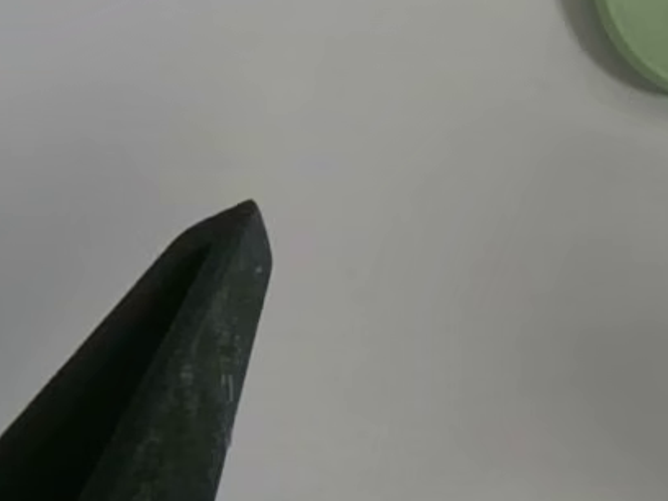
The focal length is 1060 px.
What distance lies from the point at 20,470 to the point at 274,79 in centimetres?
20.4

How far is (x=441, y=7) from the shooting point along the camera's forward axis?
11.43 inches

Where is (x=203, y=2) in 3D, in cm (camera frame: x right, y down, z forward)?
(-3.1, -6.3, 28.3)

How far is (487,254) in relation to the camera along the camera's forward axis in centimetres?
28.6

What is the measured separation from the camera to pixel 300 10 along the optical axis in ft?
0.94

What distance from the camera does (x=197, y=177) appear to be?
0.28m

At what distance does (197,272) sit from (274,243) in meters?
0.17

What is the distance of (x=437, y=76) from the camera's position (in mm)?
288

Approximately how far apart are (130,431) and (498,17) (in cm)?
22.5

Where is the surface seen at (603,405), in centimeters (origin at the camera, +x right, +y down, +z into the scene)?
(7.5, 4.3, 28.6)

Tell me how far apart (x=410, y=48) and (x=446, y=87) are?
0.046ft

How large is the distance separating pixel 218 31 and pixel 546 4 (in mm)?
89

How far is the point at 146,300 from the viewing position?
0.11 m

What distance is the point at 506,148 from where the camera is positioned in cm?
28.9

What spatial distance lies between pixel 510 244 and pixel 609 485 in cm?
7.3

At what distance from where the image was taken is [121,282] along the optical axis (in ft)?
0.90

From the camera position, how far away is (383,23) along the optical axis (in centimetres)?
28.8

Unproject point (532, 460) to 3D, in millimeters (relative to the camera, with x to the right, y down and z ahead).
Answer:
(54, 57, 282)
